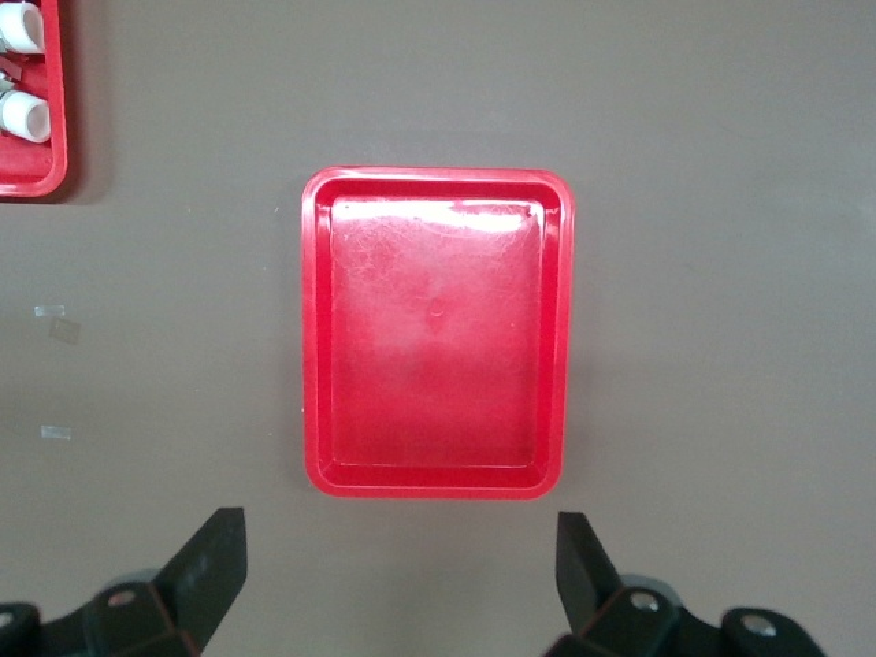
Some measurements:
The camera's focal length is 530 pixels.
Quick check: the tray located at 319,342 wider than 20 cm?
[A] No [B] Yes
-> B
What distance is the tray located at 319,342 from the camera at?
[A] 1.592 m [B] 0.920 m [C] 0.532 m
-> C
